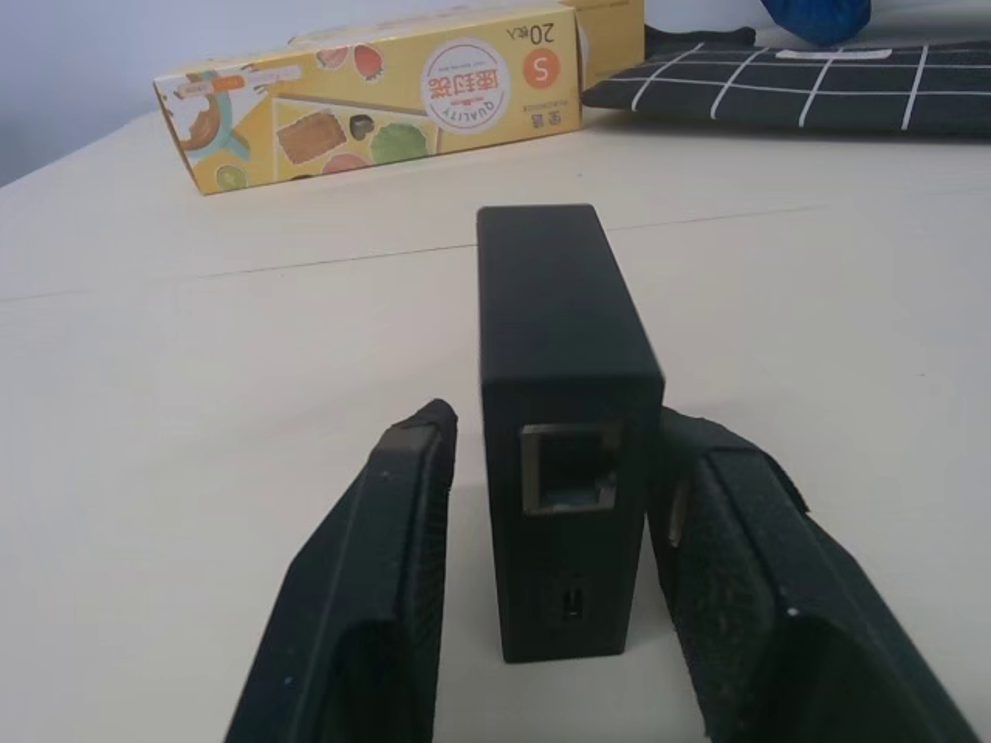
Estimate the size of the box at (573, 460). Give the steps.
Real span ~ 7.7 cm
Edges: (567, 207), (578, 657)
Apparent span = sqrt((578 - 567)**2 + (657 - 207)**2) = 450 px
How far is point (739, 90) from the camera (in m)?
0.299
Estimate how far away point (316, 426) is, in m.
0.156
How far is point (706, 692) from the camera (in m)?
0.077
